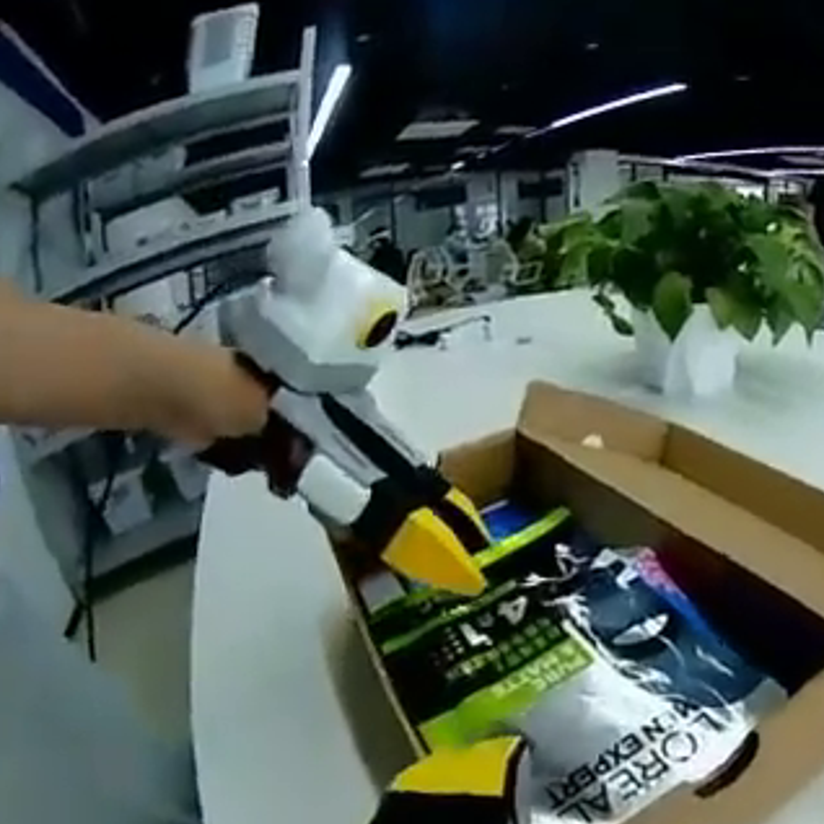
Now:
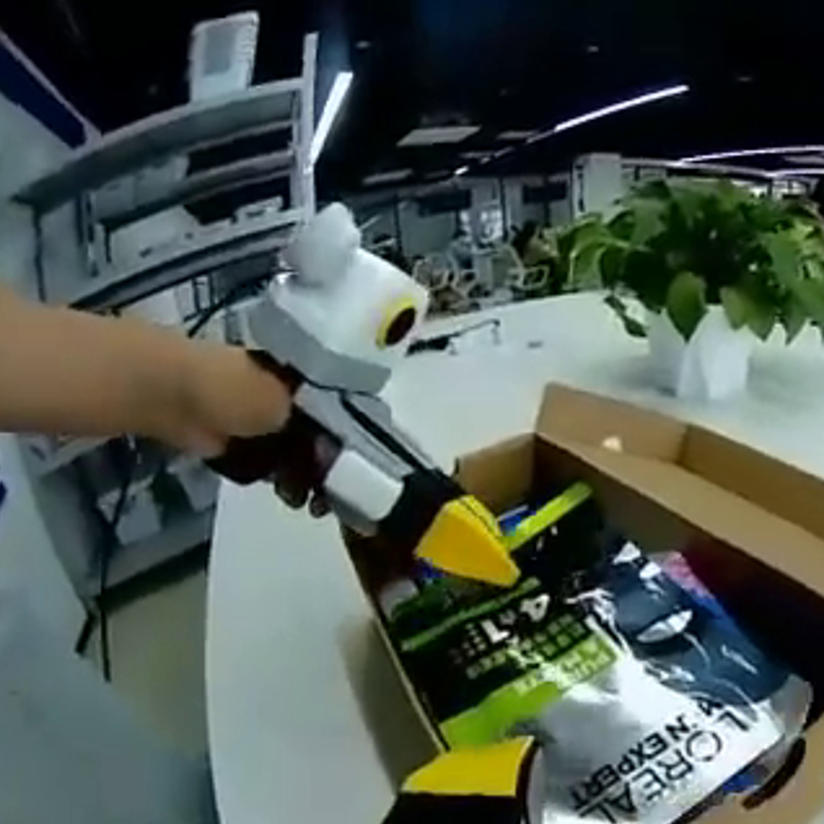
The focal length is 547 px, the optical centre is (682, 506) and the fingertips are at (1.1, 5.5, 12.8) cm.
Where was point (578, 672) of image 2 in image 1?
[555, 674]
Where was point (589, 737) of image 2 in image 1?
[567, 738]
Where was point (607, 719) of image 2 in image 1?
[584, 720]
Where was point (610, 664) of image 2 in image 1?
[586, 666]
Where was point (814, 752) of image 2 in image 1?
[772, 747]
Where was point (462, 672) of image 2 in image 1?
[441, 675]
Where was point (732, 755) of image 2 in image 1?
[706, 755]
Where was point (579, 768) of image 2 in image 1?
[556, 769]
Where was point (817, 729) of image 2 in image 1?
[772, 724]
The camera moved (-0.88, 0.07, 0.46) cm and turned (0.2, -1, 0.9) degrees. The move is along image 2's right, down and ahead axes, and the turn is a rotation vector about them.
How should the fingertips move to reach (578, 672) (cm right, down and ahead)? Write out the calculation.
In image 1: (555, 674)
Lens distortion: too large to triangulate
Depth ≈ 19.9 cm
Right of the camera ≈ -3.9 cm
Down from the camera ≈ 6.3 cm
From the fingertips = (right, down, depth) - fingertips = (-3.9, 6.3, 19.9) - (1.1, 5.5, 12.8) = (-5.0, 0.8, 7.1) cm
Between the fingers? no
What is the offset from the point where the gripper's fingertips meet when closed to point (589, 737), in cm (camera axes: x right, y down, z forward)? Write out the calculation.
In image 1: (567, 738)
Lens distortion: too large to triangulate
Depth ≈ 17.5 cm
Right of the camera ≈ -3.2 cm
Down from the camera ≈ 8.0 cm
From the fingertips = (right, down, depth) - fingertips = (-3.2, 8.0, 17.5) - (1.1, 5.5, 12.8) = (-4.3, 2.5, 4.7) cm
Between the fingers? no
